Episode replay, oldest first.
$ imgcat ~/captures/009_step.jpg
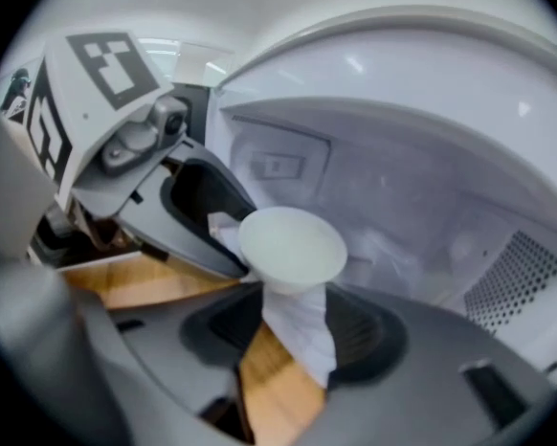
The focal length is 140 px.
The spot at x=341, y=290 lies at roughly 3 inches from the camera.
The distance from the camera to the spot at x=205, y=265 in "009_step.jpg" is 3 inches.
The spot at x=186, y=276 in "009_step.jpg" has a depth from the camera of 8 inches.
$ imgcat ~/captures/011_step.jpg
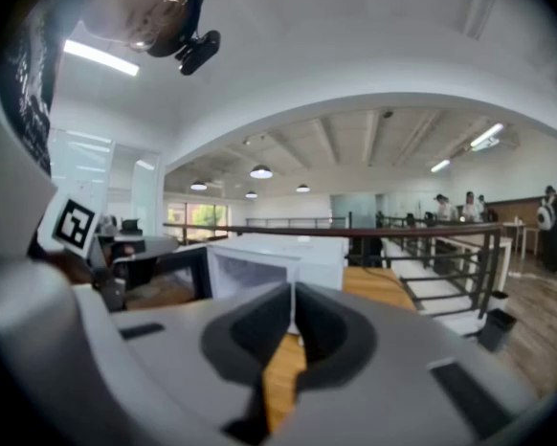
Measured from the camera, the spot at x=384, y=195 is 168 inches away.
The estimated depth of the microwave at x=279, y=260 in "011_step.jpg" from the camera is 14 inches.
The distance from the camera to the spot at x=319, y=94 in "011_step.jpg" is 39 inches.
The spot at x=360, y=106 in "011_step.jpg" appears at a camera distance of 38 inches.
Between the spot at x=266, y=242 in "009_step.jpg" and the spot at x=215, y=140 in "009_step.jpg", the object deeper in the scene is the spot at x=215, y=140 in "009_step.jpg".
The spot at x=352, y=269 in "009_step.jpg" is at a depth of 8 inches.
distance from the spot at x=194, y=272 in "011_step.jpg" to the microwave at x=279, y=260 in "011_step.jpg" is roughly 12 inches
